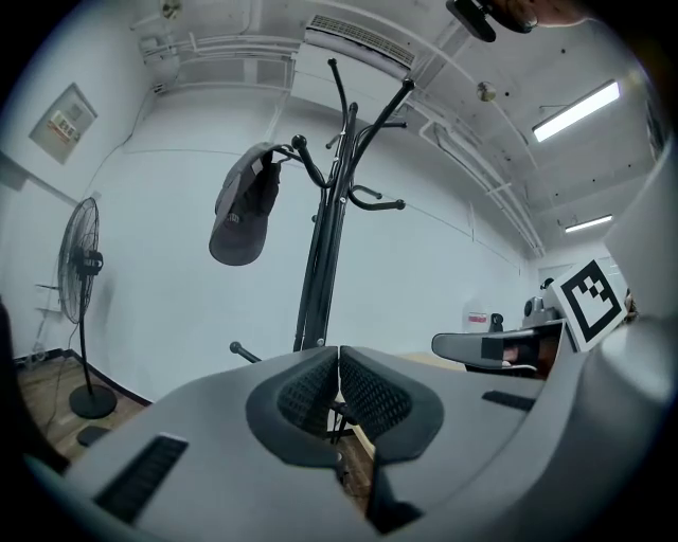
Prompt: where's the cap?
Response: it's hanging on a hook on the left side of the coat rack.

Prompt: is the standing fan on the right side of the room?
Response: no, the standing fan is on the left side.

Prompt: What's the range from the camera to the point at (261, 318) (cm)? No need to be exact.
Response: 99 cm

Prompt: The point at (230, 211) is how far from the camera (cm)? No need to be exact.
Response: 30 cm

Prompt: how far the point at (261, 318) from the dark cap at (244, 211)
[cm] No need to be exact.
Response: 86 cm

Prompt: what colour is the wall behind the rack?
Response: white

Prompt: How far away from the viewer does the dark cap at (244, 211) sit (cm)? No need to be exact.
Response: 34 cm

